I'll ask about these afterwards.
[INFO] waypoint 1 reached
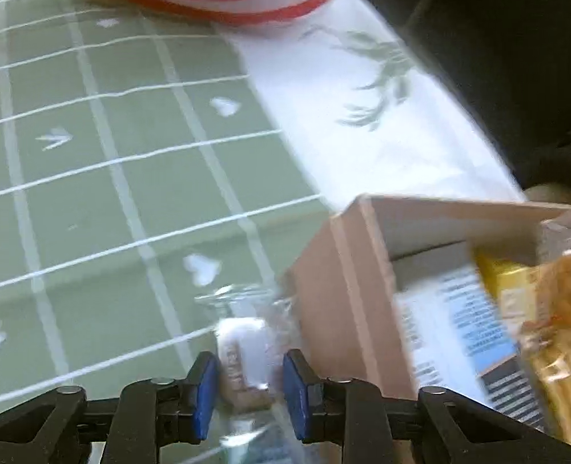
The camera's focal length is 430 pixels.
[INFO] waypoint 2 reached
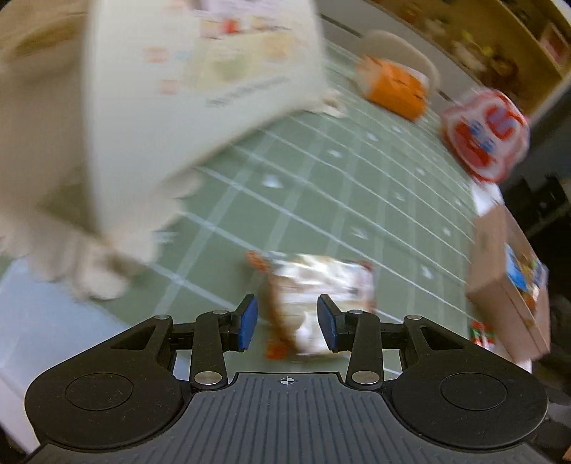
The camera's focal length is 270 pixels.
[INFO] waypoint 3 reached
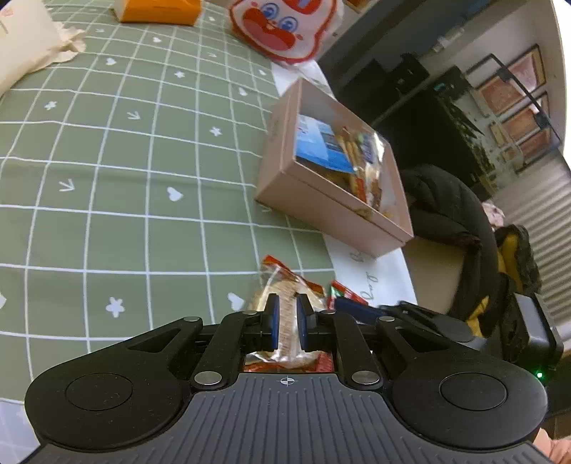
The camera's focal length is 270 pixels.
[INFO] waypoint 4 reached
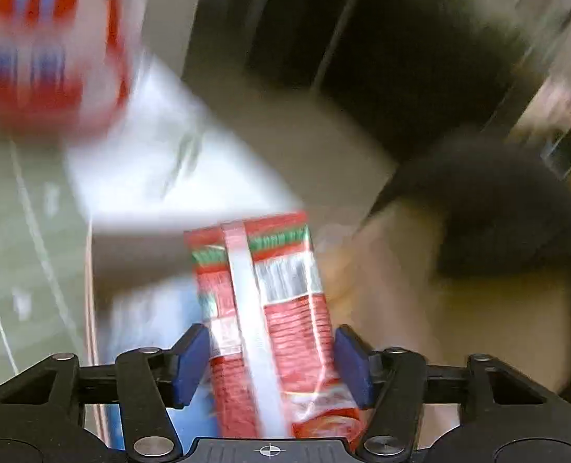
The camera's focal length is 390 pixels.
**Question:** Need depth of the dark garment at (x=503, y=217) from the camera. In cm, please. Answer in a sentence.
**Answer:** Seen from the camera, the dark garment at (x=503, y=217) lies at a depth of 48.8 cm.

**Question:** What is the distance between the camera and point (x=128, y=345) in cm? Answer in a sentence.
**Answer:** Point (x=128, y=345) sits 21.5 cm from the camera.

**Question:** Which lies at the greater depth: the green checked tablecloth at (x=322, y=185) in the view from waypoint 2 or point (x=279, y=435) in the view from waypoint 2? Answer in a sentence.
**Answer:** Given the green checked tablecloth at (x=322, y=185) in the view from waypoint 2 and point (x=279, y=435) in the view from waypoint 2, the farther one from the lens is the green checked tablecloth at (x=322, y=185) in the view from waypoint 2.

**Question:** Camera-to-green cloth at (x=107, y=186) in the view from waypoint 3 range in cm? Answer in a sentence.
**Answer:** The estimated depth of the green cloth at (x=107, y=186) in the view from waypoint 3 from the camera is 18.5 cm.

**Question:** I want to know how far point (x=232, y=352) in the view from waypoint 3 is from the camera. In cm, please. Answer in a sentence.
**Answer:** Relative to the camera, point (x=232, y=352) in the view from waypoint 3 sits at a depth of 7.2 cm.

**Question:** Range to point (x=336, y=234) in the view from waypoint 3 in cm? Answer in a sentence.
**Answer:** Seen from the camera, point (x=336, y=234) in the view from waypoint 3 lies at a depth of 31.9 cm.

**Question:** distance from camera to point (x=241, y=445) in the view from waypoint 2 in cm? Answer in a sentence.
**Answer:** Measured from the camera, point (x=241, y=445) in the view from waypoint 2 is 4.0 cm away.

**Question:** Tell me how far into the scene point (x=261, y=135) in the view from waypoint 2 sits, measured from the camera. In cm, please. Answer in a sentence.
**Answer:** Point (x=261, y=135) in the view from waypoint 2 sits 27.3 cm from the camera.

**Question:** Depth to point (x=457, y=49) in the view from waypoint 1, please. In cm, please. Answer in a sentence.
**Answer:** The distance from the camera to point (x=457, y=49) in the view from waypoint 1 is 187.6 cm.

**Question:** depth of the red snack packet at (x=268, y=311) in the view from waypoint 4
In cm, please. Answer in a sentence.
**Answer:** The distance from the camera to the red snack packet at (x=268, y=311) in the view from waypoint 4 is 15.6 cm.

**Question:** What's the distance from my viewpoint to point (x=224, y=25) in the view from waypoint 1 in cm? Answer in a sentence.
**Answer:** The camera is separated from point (x=224, y=25) in the view from waypoint 1 by 28.0 cm.

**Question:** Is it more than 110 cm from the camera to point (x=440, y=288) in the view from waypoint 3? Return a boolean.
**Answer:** false

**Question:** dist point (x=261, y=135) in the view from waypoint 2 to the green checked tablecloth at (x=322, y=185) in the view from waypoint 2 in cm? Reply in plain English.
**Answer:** Straight-line distance, point (x=261, y=135) in the view from waypoint 2 to the green checked tablecloth at (x=322, y=185) in the view from waypoint 2: 8.5 cm.

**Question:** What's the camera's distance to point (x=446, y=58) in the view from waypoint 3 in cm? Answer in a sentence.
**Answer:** From where the picture was taken, point (x=446, y=58) in the view from waypoint 3 is about 154.2 cm away.

